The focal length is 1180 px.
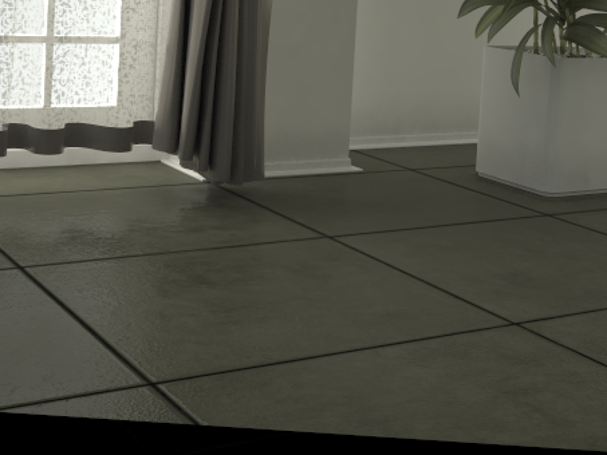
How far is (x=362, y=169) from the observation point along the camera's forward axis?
3.19m

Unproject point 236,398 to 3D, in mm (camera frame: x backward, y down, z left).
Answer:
(-1613, 217, 83)

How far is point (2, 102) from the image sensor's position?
2.62 meters

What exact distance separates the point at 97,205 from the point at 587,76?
122cm

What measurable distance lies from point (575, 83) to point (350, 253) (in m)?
0.90

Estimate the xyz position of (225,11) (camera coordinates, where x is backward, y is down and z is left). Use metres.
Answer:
(-2.56, -0.46, 0.17)

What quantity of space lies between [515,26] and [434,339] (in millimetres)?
2103

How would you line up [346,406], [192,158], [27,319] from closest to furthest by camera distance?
1. [346,406]
2. [27,319]
3. [192,158]

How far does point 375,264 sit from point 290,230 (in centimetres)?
29

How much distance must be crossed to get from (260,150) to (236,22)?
1.24ft

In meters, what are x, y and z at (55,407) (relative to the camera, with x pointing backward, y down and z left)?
(-1.57, 0.22, 0.30)

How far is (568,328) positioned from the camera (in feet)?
6.32

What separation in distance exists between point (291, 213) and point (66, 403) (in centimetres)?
114

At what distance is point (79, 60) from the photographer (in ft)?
9.09

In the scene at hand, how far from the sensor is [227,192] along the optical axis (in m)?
2.87

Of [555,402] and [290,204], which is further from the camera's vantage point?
[290,204]

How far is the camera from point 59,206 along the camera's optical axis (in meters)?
2.65

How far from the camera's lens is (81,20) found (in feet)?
9.02

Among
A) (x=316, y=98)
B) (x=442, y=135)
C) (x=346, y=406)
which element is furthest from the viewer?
(x=442, y=135)

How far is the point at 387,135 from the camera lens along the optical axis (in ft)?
11.8

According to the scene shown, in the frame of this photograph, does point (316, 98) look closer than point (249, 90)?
No

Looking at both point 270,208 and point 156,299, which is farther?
point 270,208

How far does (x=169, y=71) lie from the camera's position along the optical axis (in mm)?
2645
